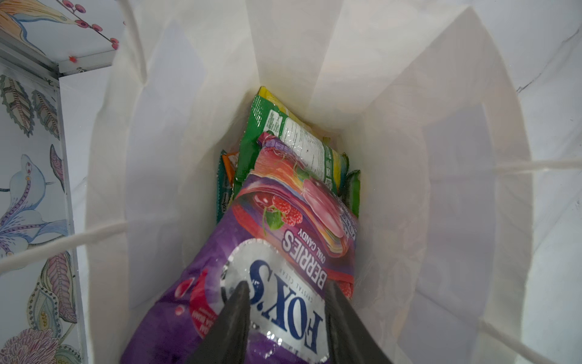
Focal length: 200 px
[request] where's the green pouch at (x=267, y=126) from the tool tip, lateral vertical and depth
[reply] Left 0.018m, up 0.038m and forward 0.145m
